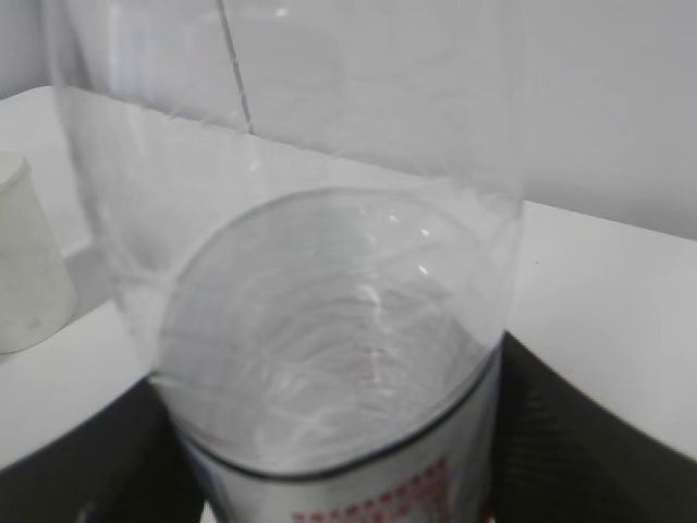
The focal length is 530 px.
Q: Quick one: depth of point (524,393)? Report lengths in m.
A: 0.088m.
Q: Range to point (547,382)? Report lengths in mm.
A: 90mm or so.
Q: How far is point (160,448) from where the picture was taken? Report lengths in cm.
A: 8.0cm.
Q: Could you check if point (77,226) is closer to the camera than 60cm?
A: yes
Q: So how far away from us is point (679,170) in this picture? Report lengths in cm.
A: 28.7cm.
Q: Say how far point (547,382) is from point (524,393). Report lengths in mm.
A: Around 5mm.
